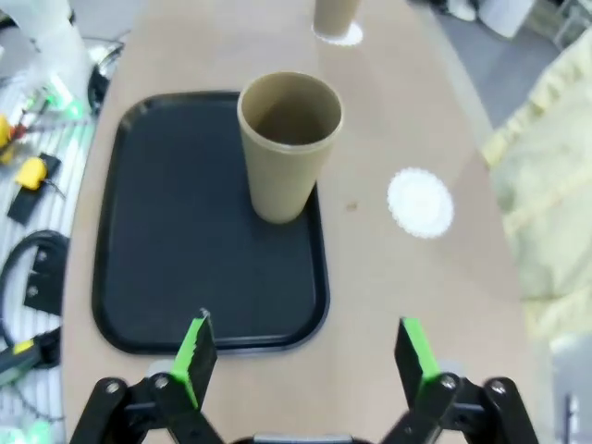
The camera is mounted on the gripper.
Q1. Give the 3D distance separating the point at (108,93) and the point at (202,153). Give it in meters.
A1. Straight line: 0.209 m.

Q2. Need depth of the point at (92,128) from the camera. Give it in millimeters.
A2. That's 583 mm.

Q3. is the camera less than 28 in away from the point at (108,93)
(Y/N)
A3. Y

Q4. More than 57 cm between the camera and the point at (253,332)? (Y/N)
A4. N

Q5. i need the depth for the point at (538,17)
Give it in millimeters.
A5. Around 2550 mm.

